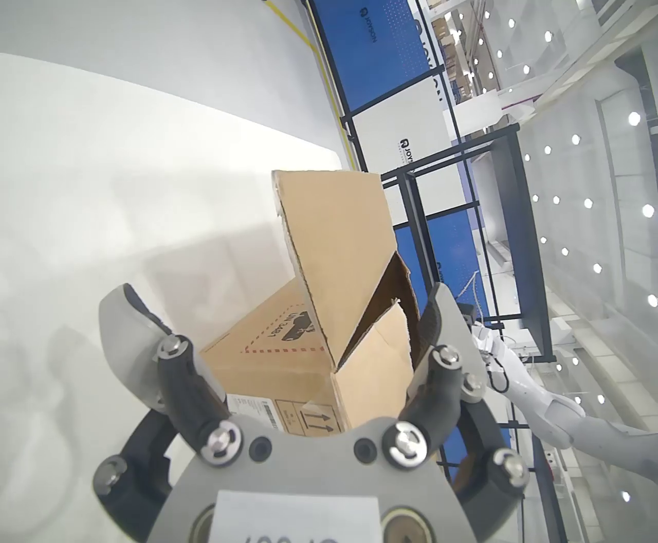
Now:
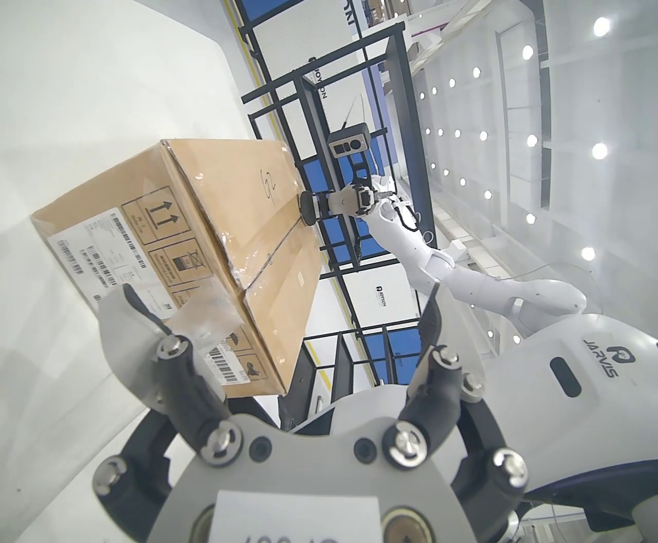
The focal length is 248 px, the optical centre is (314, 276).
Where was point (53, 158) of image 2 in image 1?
[213, 296]
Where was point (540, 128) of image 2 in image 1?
[655, 197]
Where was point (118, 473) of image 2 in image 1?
on the gripper
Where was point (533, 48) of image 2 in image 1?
[641, 114]
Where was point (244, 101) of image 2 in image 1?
hidden
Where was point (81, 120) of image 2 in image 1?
[236, 253]
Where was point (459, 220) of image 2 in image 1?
[562, 295]
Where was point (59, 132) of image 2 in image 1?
[219, 270]
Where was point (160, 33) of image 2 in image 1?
[295, 156]
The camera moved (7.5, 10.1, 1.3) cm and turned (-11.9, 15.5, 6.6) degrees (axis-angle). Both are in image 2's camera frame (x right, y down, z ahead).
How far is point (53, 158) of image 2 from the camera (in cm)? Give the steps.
In image 1: (213, 296)
Lens distortion: too large to triangulate
Estimated depth ~ 21.8 cm
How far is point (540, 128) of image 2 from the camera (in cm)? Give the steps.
In image 1: (655, 197)
Lens distortion: too large to triangulate
Estimated depth ~ 377.7 cm
